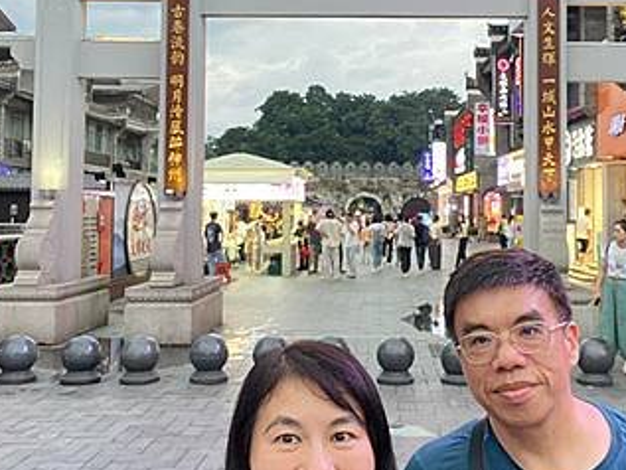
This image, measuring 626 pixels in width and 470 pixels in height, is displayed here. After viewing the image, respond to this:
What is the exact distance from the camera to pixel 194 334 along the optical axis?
1106cm

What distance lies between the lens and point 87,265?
13450 mm

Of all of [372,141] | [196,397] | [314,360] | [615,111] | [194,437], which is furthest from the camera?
[372,141]

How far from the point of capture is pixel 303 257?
2349 cm

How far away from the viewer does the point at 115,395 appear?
807 centimetres

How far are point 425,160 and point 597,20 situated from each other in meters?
34.5

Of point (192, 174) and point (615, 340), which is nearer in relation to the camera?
point (615, 340)

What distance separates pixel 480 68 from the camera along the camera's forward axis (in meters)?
38.7

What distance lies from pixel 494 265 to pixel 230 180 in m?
18.9

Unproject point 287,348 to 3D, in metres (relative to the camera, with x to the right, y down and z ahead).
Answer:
(-0.05, 0.21, 1.52)

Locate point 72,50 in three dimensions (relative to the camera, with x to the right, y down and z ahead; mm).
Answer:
(-3397, -2632, 11275)

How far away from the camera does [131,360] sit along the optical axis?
8550 mm

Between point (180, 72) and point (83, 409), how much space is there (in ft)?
17.1

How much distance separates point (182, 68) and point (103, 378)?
447 centimetres

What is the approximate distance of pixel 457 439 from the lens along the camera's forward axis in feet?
5.78

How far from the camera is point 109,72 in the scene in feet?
37.4

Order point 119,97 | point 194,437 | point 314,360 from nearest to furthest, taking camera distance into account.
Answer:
1. point 314,360
2. point 194,437
3. point 119,97

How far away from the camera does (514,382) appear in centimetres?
163

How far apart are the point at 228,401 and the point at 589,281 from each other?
39.6 ft

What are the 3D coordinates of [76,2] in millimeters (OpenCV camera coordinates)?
(-3335, -3292, 11182)

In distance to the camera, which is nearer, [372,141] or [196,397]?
[196,397]

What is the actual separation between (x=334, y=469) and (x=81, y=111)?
10.9m

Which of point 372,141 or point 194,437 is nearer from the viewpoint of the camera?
point 194,437
